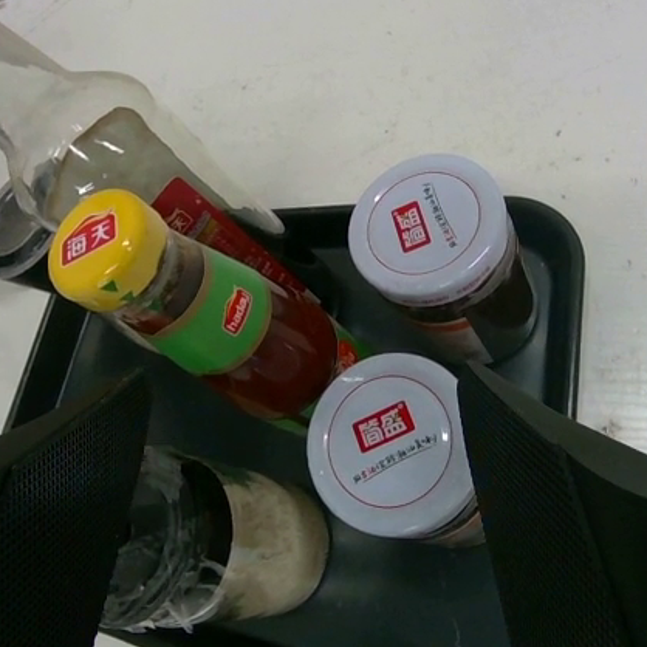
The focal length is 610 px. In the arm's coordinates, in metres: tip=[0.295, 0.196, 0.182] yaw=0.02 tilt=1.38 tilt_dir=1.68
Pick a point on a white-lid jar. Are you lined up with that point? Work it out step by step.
White-lid jar: at (384, 449)
Spot straight below the gripper: (398, 441)
Gap right in the image ≈ -0.005 m
Gap up in the image ≈ -0.002 m
Image right, in the arm's axes = (cos(yaw), sin(yaw)) = (cos(0.02), sin(0.02)) = (1.000, 0.020)
Image up, in the arm's axes = (-sin(yaw), cos(yaw)) = (-0.020, 1.000)
Move = gap right × image right + gap up × image up = -0.005 × (1.000, 0.020) + (-0.002) × (-0.020, 1.000) = (-0.005, -0.002) m
Goal = tip + move = (0.295, 0.196) + (-0.005, -0.002) = (0.290, 0.194) m
Length of the move = √((-0.005)² + (-0.002)²) = 0.005 m
Lined up (within 0.02 m)? 0.005 < 0.02, so yes
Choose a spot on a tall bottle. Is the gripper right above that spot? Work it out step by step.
Tall bottle: at (58, 124)
Spot straight below the gripper: (398, 441)
Gap right in the image ≈ -0.071 m
Gap up in the image ≈ 0.088 m
Image right, in the arm's axes = (cos(yaw), sin(yaw)) = (cos(0.02), sin(0.02)) = (1.000, 0.020)
Image up, in the arm's axes = (-sin(yaw), cos(yaw)) = (-0.020, 1.000)
Move = gap right × image right + gap up × image up = -0.071 × (1.000, 0.020) + 0.088 × (-0.020, 1.000) = (-0.073, 0.087) m
Goal = tip + move = (0.295, 0.196) + (-0.073, 0.087) = (0.222, 0.283) m
Length of the move = √((-0.073)² + 0.087²) = 0.114 m
Lined up (within 0.02 m)? 0.114 ≥ 0.02, so no
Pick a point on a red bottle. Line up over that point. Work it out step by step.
Red bottle: at (242, 325)
Spot straight below the gripper: (398, 441)
Gap right in the image ≈ -0.034 m
Gap up in the image ≈ 0.032 m
Image right, in the arm's axes = (cos(yaw), sin(yaw)) = (cos(0.02), sin(0.02)) = (1.000, 0.020)
Image up, in the arm's axes = (-sin(yaw), cos(yaw)) = (-0.020, 1.000)
Move = gap right × image right + gap up × image up = -0.034 × (1.000, 0.020) + 0.032 × (-0.020, 1.000) = (-0.035, 0.031) m
Goal = tip + move = (0.295, 0.196) + (-0.035, 0.031) = (0.260, 0.227) m
Length of the move = √((-0.035)² + 0.031²) = 0.047 m
Lined up before moving (within 0.02 m)? 0.047 ≥ 0.02, so no
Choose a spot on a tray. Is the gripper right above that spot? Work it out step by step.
Tray: at (553, 325)
Spot straight below the gripper: (398, 441)
Gap right in the image ≈ 0.050 m
Gap up in the image ≈ 0.070 m
Image right, in the arm's axes = (cos(yaw), sin(yaw)) = (cos(0.02), sin(0.02)) = (1.000, 0.020)
Image up, in the arm's axes = (-sin(yaw), cos(yaw)) = (-0.020, 1.000)
Move = gap right × image right + gap up × image up = 0.050 × (1.000, 0.020) + 0.070 × (-0.020, 1.000) = (0.049, 0.071) m
Goal = tip + move = (0.295, 0.196) + (0.049, 0.071) = (0.344, 0.267) m
Length of the move = √(0.049² + 0.071²) = 0.086 m
Lined up (within 0.02 m)? 0.086 ≥ 0.02, so no
